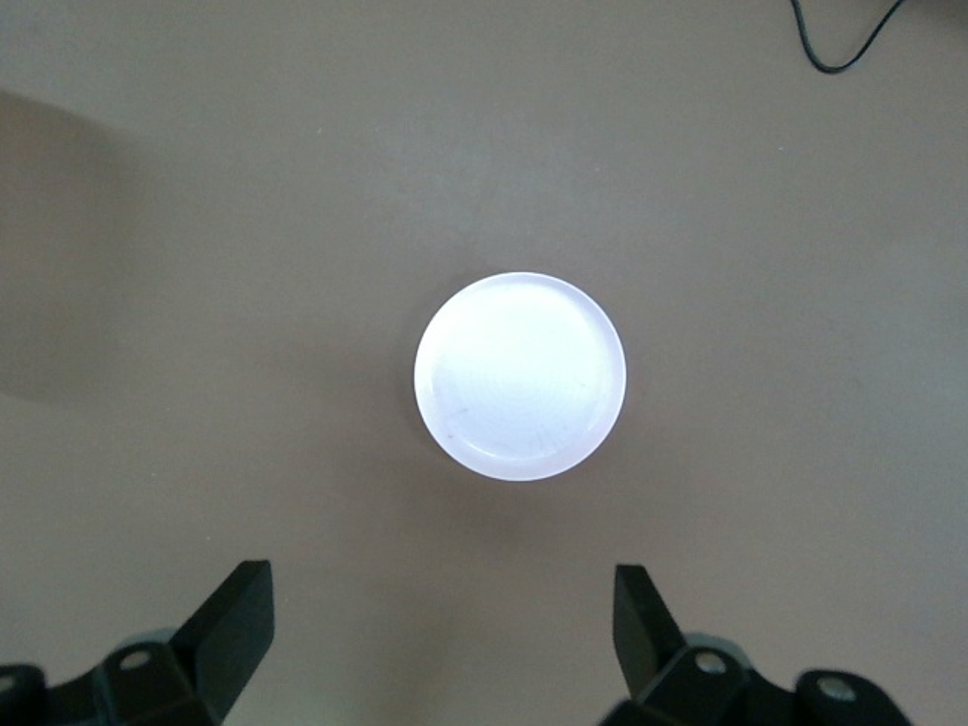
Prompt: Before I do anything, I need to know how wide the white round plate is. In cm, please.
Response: 18.4

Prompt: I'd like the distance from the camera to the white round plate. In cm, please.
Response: 52.5

